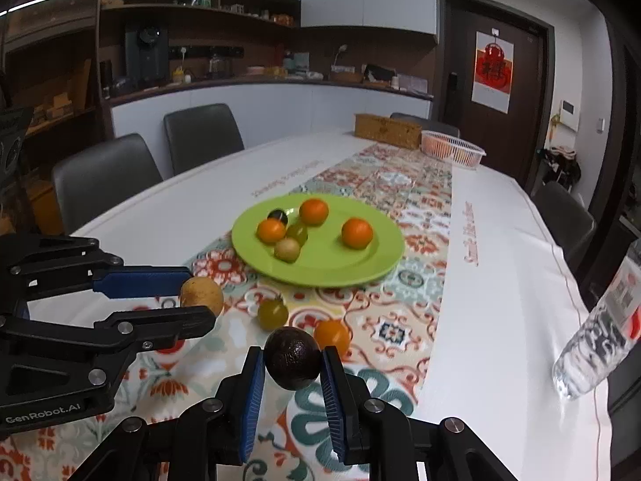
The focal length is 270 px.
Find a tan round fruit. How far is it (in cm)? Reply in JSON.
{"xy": [199, 290], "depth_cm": 13.7}
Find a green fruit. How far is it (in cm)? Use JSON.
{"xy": [272, 314], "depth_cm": 23.0}
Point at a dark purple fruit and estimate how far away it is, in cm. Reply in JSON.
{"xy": [292, 354], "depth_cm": 10.8}
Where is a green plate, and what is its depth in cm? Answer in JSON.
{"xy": [326, 262], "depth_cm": 31.2}
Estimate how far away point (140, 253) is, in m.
0.34
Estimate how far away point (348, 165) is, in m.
0.63
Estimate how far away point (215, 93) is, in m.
1.06
